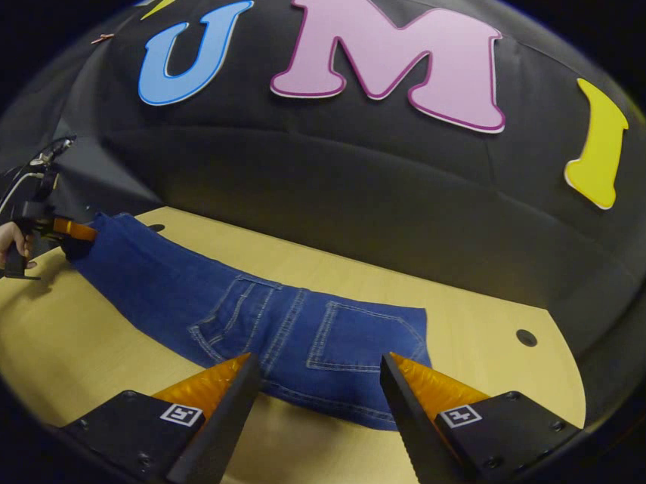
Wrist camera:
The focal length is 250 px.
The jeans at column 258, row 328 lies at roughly 25.4 cm from the camera.
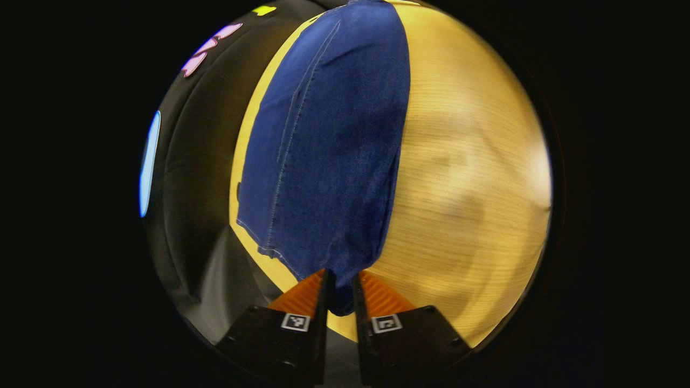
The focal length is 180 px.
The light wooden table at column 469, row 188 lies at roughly 8.5 cm from the camera.
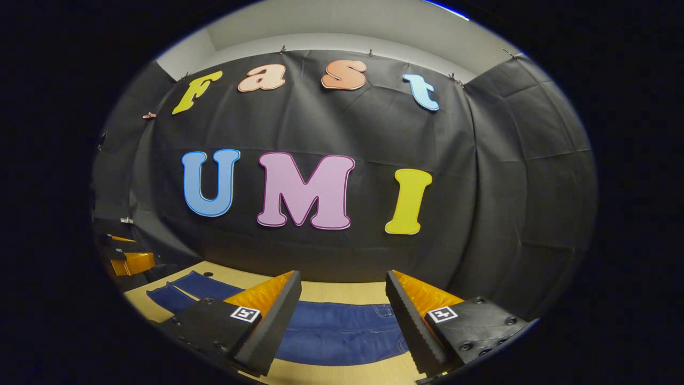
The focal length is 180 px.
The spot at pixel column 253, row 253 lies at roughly 59.5 cm from the camera.
